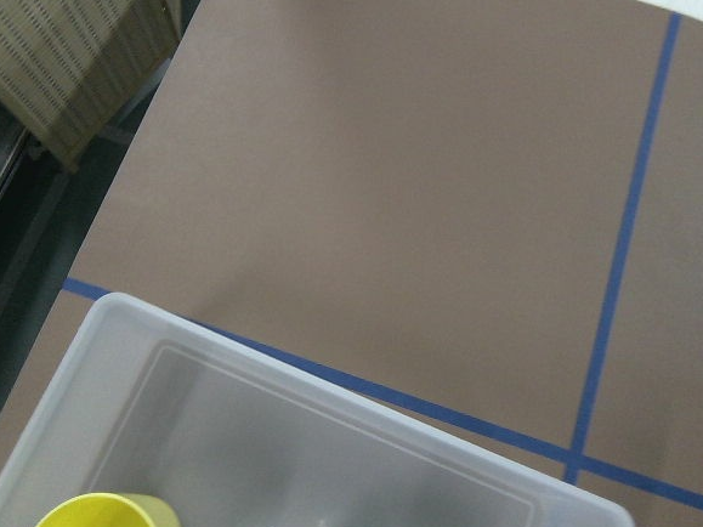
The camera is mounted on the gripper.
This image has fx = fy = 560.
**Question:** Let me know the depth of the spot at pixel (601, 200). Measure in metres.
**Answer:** ~0.476 meters

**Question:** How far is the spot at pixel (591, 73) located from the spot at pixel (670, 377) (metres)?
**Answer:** ~0.270 meters

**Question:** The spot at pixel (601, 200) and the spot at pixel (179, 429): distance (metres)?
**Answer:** ~0.382 meters

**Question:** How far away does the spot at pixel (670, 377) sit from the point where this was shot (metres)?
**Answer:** ~0.437 meters

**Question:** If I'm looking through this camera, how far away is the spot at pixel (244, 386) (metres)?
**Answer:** ~0.419 meters

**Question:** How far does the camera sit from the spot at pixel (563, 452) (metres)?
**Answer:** ~0.419 meters

